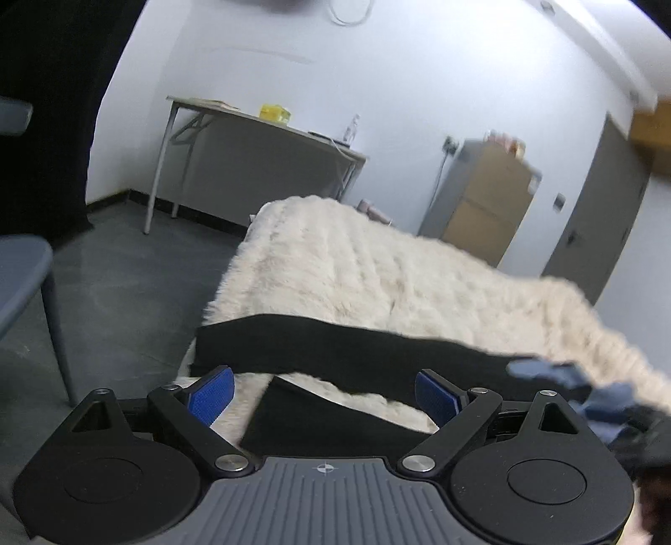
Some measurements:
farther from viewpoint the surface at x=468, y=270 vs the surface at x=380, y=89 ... The surface at x=380, y=89.
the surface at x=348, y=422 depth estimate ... 257 millimetres.
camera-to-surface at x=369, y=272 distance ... 593 millimetres.
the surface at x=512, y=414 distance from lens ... 83 millimetres.
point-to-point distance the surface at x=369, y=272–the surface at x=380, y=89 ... 1429 millimetres.
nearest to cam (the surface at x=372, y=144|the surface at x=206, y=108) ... The surface at x=206, y=108.
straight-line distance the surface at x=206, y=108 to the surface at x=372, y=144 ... 914 millimetres.
